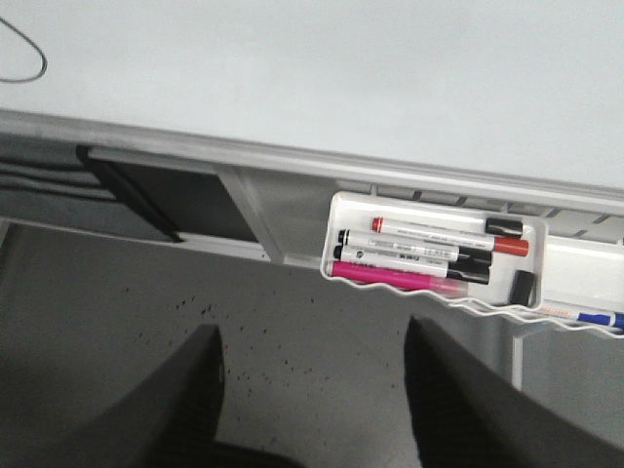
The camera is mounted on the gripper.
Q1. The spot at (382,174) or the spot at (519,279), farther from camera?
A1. spot at (519,279)

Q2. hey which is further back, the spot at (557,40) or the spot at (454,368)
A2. spot at (557,40)

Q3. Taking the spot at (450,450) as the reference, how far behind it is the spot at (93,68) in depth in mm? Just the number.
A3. 229

